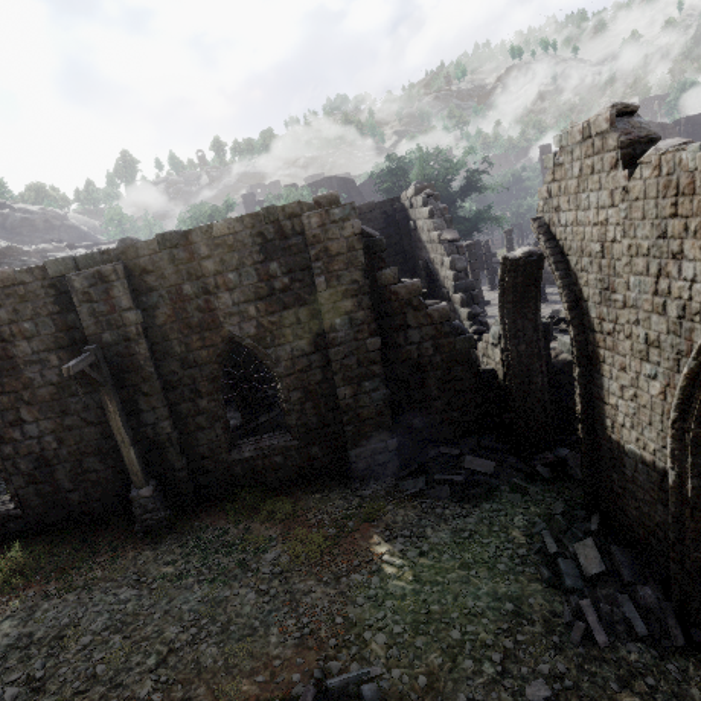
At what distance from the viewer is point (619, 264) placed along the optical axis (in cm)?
743

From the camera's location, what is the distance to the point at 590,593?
8.12 m

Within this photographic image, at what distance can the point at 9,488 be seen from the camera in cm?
1253

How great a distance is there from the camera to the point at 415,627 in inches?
318

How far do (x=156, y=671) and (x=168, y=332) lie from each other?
7.28m

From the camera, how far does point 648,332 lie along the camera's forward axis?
23.2 feet

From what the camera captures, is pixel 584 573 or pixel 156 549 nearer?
pixel 584 573

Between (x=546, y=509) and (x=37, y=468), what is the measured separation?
12615 millimetres

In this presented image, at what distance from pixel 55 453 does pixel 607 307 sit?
13.0 m

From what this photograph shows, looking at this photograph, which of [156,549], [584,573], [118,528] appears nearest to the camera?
[584,573]

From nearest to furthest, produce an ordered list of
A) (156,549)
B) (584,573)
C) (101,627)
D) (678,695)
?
(678,695) < (584,573) < (101,627) < (156,549)

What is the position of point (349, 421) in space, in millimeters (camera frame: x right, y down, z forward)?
(-26, 1908, 12812)

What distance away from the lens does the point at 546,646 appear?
744 centimetres

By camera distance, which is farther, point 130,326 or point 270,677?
point 130,326

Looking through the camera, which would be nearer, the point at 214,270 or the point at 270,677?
the point at 270,677

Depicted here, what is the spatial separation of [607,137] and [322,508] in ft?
31.1

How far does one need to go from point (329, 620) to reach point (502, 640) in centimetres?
291

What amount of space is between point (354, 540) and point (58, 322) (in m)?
8.69

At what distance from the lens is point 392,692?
7.07 meters

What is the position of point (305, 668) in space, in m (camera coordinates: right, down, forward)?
(-0.72, 5.11, 7.58)

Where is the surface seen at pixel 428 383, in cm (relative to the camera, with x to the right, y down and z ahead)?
(211, 92, 1314)

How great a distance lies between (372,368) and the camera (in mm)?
12546

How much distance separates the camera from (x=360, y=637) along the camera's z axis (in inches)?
315
